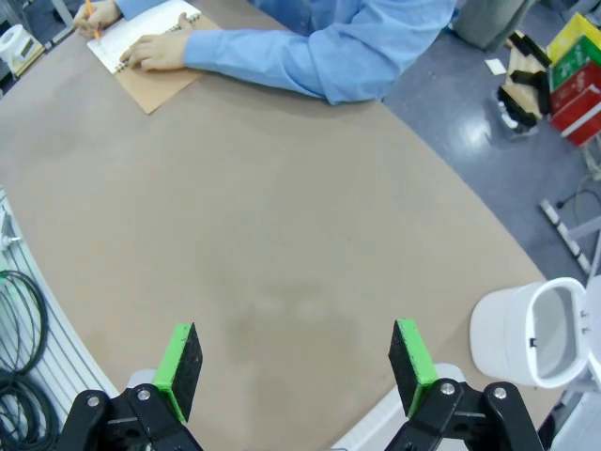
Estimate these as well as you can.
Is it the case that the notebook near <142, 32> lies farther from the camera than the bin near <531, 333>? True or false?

true

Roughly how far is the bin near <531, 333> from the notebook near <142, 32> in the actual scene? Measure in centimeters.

It comes to 79.8 centimeters.

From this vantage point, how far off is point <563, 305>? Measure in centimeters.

I'd estimate 36.6 centimeters.

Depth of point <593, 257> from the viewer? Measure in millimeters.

I'd say 1450 millimeters.

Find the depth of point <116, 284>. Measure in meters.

Point <116, 284> sits about 0.435 meters away.

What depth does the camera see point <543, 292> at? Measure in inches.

That's 14.8 inches.

